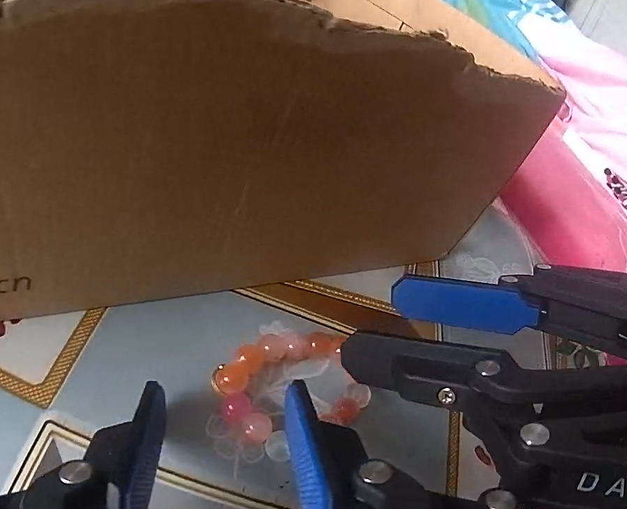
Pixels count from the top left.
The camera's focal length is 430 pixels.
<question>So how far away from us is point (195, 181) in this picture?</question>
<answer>About 109 mm</answer>
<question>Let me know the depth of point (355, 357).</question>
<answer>About 133 mm</answer>
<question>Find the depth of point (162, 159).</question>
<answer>About 98 mm</answer>
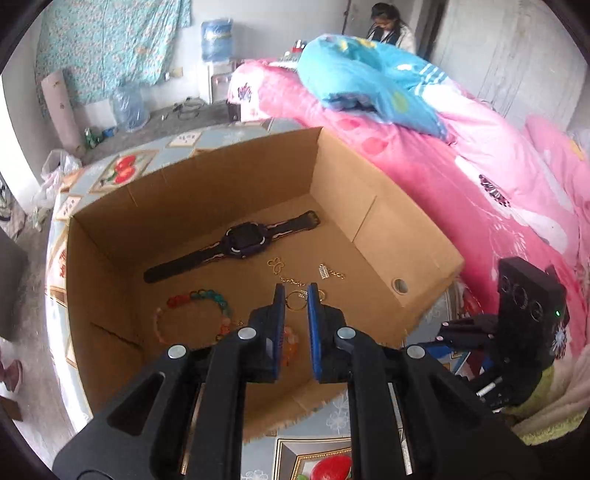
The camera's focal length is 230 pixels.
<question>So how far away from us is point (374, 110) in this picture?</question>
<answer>About 466 mm</answer>
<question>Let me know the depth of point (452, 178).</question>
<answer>About 366 mm</answer>
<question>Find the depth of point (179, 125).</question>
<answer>About 1317 mm</answer>
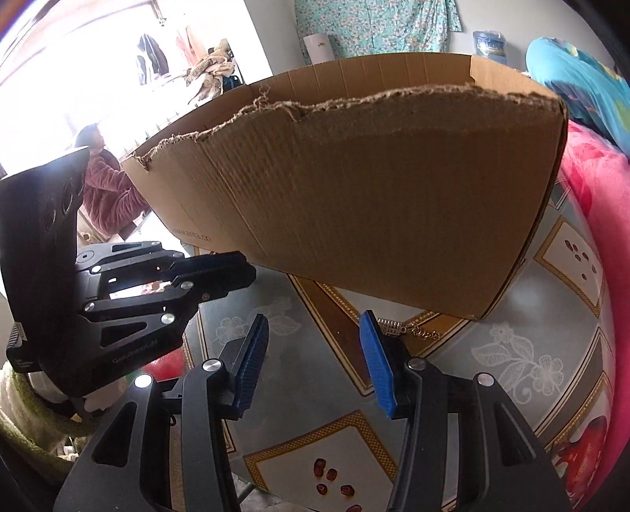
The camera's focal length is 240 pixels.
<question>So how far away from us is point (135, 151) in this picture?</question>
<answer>About 177 mm</answer>
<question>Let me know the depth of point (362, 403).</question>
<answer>About 101 mm</answer>
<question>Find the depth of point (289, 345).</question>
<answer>About 133 mm</answer>
